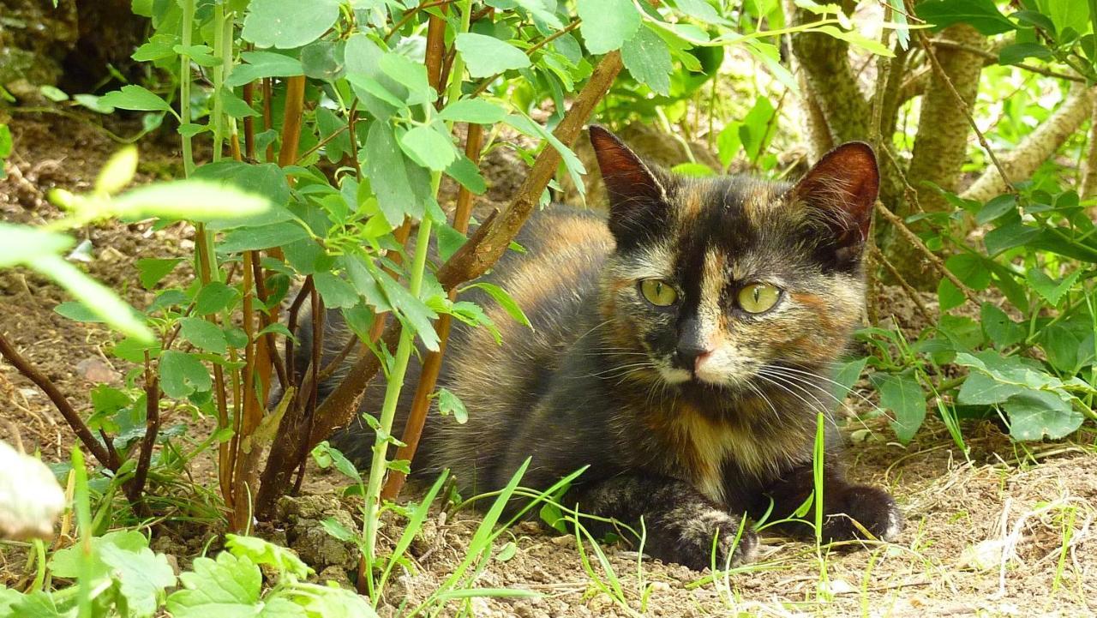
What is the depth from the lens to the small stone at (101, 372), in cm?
328.5
